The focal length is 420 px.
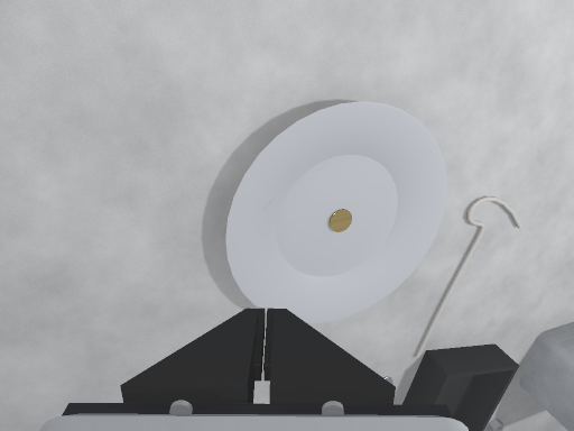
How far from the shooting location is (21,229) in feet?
0.85

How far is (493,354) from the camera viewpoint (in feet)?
1.61

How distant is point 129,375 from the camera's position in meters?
0.34

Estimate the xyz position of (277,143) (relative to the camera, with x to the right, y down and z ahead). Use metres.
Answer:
(-0.006, -0.048, 0.281)

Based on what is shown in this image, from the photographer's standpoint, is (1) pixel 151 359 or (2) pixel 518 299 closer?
(1) pixel 151 359

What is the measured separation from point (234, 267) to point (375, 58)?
7.09 inches

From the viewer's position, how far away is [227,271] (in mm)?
328

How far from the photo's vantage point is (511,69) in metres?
0.34

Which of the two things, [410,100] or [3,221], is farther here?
[410,100]

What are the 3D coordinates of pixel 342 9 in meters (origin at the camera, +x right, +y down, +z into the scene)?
(0.036, -0.133, 0.272)

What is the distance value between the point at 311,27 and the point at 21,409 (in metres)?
0.34

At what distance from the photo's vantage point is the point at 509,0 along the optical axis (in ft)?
1.03

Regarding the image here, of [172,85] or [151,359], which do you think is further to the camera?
[151,359]

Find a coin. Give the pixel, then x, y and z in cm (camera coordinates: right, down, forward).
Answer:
(340, 220), at (4.3, 0.4, 33.8)

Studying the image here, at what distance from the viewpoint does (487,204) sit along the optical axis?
400mm

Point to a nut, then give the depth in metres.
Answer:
[496,425], 0.588 metres

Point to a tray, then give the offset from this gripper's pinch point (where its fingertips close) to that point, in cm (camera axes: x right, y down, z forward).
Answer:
[463, 392], offset (22.9, 18.8, 38.5)

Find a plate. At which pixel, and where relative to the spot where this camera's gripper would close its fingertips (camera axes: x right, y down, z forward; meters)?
(322,181), offset (0.034, -0.060, 0.175)

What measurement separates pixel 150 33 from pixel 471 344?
46.4 centimetres

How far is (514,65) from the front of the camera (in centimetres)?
34.0

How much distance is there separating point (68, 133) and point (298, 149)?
0.14 m
